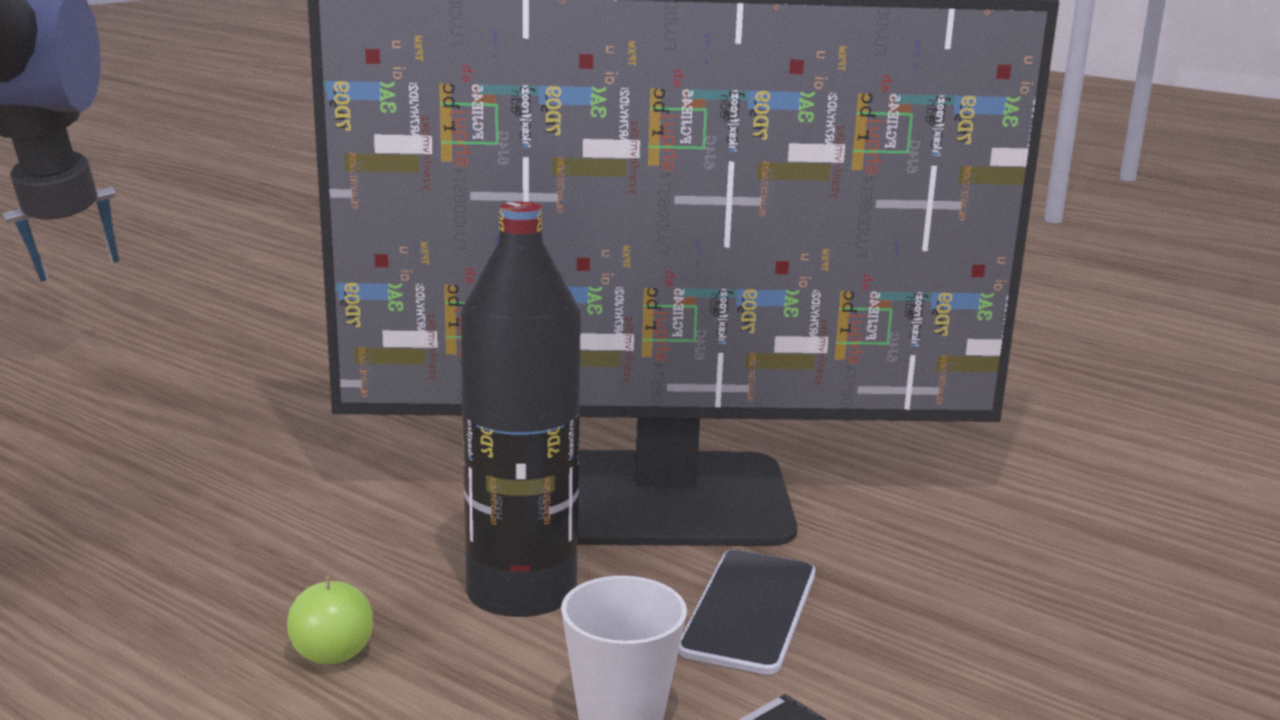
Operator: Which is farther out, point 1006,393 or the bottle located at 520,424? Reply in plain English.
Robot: I think point 1006,393.
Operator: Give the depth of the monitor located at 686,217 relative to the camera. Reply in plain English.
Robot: The monitor located at 686,217 sits about 110.8 cm away.
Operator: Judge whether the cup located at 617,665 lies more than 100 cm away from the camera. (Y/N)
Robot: N
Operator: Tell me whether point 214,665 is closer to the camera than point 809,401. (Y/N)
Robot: Y
